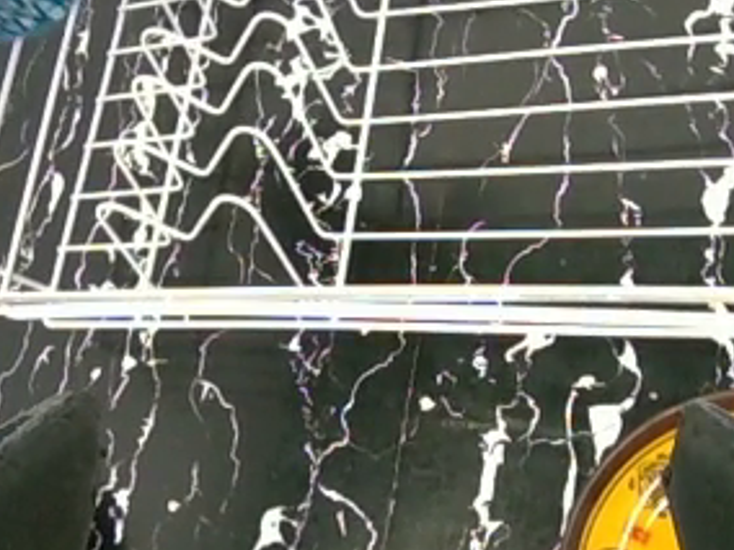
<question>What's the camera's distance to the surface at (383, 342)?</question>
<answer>The camera is 18.6 inches from the surface at (383, 342).</answer>
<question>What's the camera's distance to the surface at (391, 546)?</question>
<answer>The camera is 17.2 inches from the surface at (391, 546).</answer>
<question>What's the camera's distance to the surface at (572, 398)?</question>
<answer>The camera is 16.7 inches from the surface at (572, 398).</answer>
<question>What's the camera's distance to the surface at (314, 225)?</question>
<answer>The camera is 20.0 inches from the surface at (314, 225).</answer>
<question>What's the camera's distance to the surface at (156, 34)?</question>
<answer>The camera is 23.4 inches from the surface at (156, 34).</answer>
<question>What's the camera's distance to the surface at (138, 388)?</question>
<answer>The camera is 20.5 inches from the surface at (138, 388).</answer>
